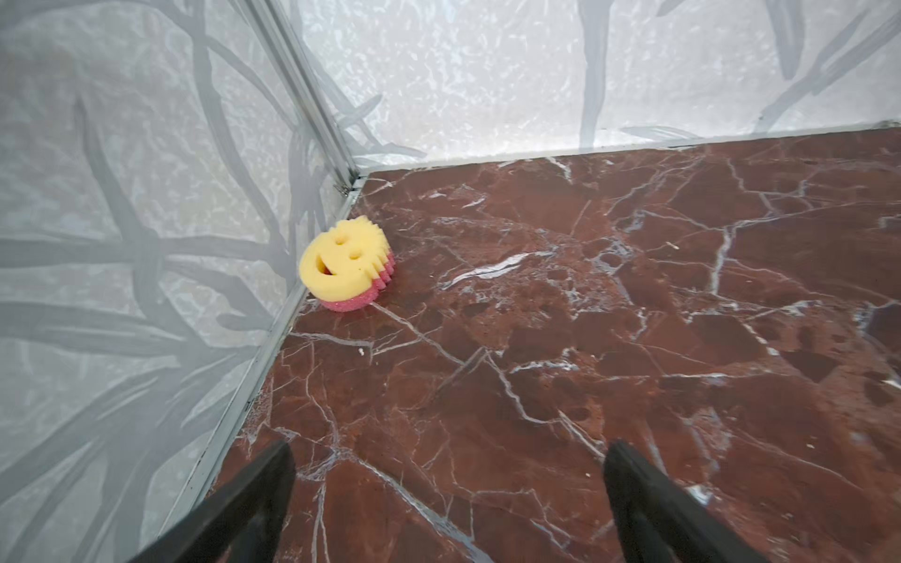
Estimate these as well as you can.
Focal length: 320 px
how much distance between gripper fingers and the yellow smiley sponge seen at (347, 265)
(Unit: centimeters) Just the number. 27.7
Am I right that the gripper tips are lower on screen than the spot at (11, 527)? no
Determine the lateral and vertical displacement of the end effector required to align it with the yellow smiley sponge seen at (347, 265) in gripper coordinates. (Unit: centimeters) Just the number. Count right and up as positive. [-10.5, -5.1]
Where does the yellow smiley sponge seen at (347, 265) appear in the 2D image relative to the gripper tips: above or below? above
